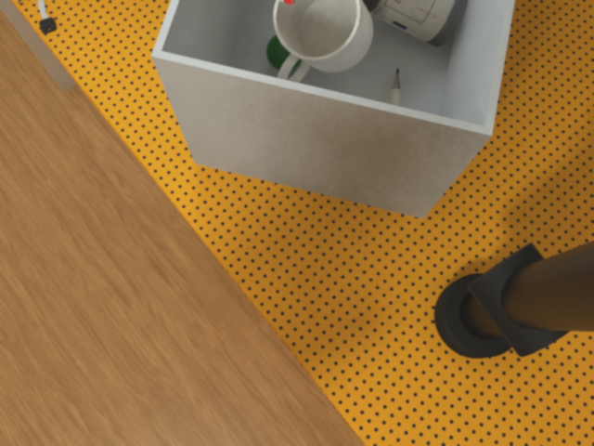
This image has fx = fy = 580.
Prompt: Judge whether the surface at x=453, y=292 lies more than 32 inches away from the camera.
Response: no

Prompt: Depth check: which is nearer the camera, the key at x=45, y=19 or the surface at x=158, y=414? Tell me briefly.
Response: The key at x=45, y=19, I think.

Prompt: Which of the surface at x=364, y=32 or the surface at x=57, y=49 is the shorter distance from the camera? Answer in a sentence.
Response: Pretty sure it's the surface at x=364, y=32.

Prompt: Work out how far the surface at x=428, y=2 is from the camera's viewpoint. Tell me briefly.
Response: 24.6 inches.

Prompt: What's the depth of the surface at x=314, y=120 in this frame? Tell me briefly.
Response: Roughly 18.7 inches.

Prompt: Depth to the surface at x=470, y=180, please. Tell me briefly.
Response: Close to 25.6 inches.

